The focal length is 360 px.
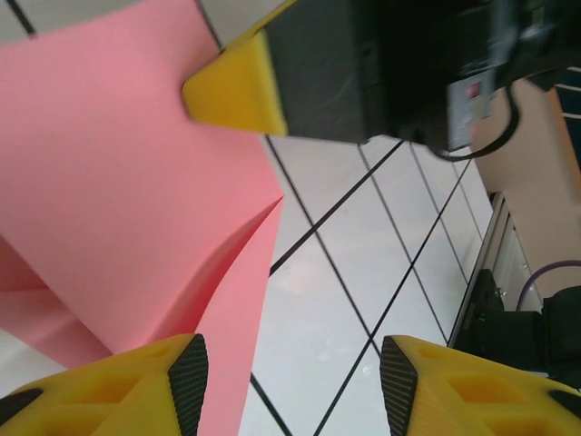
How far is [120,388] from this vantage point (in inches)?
2.80

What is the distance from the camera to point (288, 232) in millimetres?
236

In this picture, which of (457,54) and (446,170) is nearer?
(457,54)

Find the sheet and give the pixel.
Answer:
(118, 163)

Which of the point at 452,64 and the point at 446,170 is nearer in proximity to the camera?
the point at 452,64

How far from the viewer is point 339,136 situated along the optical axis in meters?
0.134

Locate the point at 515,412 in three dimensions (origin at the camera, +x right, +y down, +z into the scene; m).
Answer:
(0.036, 0.031, 0.057)

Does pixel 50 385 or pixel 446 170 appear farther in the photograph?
pixel 446 170

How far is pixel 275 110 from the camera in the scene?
0.124 metres

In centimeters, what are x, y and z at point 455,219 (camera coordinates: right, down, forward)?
(20.7, -0.1, 44.6)

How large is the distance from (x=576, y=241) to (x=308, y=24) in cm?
69.0

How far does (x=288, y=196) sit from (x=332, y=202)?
48 millimetres

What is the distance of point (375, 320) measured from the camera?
0.287m

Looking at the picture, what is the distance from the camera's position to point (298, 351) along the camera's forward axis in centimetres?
22.3

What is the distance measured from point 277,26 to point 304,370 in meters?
0.191

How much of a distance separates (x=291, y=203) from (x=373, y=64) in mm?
123

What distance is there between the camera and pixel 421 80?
5.07 inches

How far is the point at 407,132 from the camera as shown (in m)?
0.145
